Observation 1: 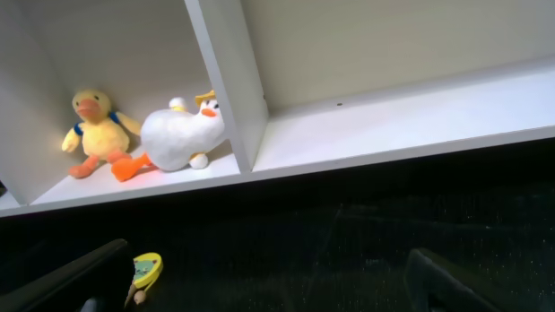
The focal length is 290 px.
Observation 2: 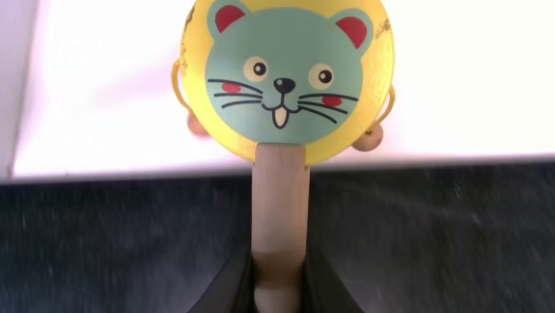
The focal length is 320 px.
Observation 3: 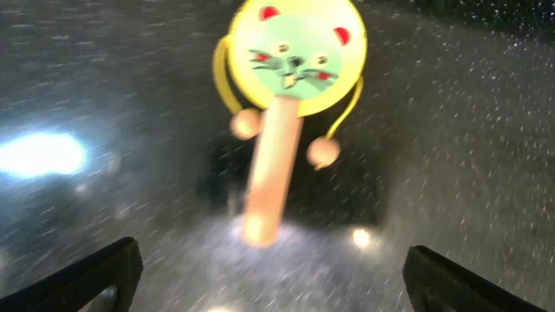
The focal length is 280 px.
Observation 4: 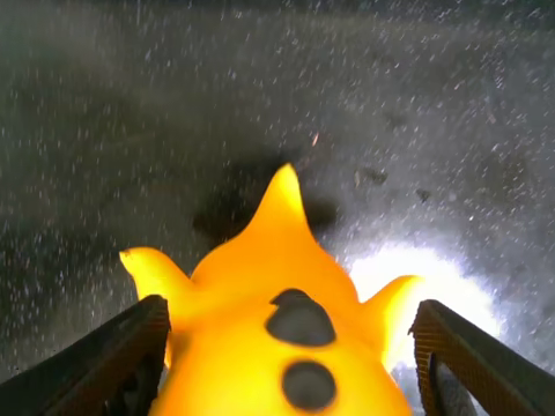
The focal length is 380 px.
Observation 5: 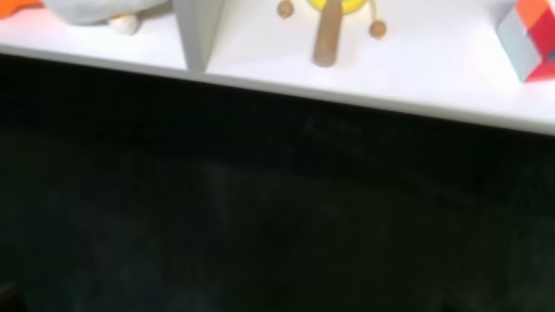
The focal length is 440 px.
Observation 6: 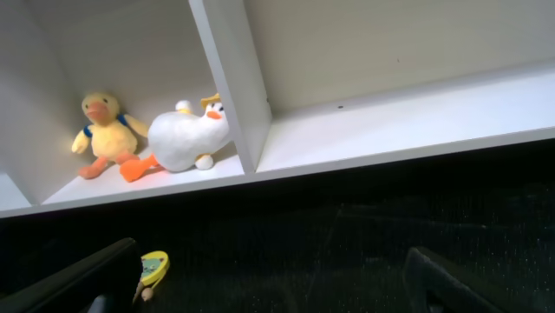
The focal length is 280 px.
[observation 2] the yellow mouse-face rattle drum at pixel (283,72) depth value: 2.9 inches
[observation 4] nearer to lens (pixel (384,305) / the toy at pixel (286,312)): The toy at pixel (286,312)
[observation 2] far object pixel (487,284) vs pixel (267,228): Pixel (487,284)
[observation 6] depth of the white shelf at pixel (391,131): 13.2 inches
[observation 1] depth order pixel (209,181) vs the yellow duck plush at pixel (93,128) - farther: The yellow duck plush at pixel (93,128)
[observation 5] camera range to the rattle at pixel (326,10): 13.3 inches
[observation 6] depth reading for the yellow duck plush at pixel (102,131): 17.2 inches
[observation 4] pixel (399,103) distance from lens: 6.7 inches
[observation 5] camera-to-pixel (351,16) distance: 13.9 inches
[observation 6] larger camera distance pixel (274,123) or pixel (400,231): Pixel (274,123)
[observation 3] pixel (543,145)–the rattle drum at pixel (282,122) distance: 4.3 inches
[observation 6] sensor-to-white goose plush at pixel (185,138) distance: 13.4 inches
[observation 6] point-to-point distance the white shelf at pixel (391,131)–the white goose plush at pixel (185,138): 9.7 inches
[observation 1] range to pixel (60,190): 15.8 inches
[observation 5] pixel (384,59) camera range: 13.2 inches
